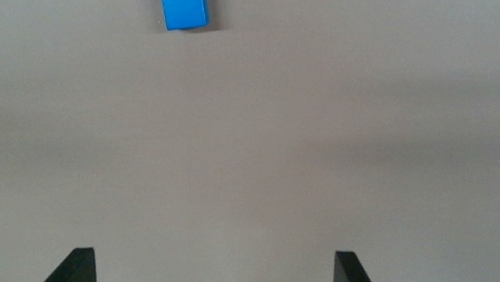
Tell me how much farther the gripper must advance to line up with the blue block located at x=184, y=2. In centimeters, please. Roughly is fine. 35
Estimate the vertical offset, in the gripper's frame, from the end-effector axis to the blue block located at x=184, y=2. In centimeters, please. Roughly is fine. up 15
You're trying to reach the blue block located at x=184, y=2. Move left or right? left
